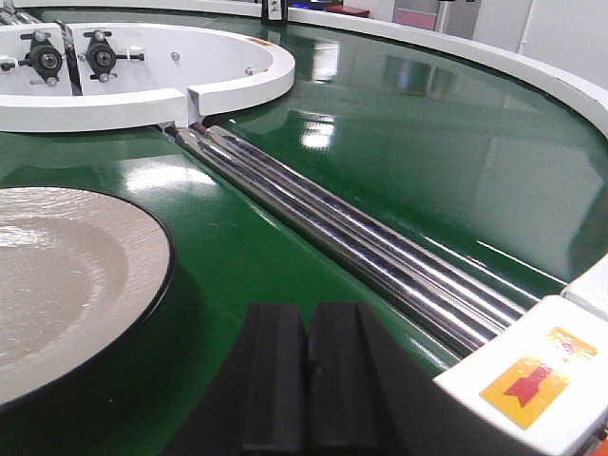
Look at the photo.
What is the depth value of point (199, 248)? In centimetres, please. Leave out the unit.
38.6

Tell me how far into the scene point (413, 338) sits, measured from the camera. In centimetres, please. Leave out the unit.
32.1

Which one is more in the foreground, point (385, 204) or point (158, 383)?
point (158, 383)

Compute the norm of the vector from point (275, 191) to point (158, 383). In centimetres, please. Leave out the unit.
26.0

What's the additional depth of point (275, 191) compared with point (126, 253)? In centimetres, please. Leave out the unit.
18.1

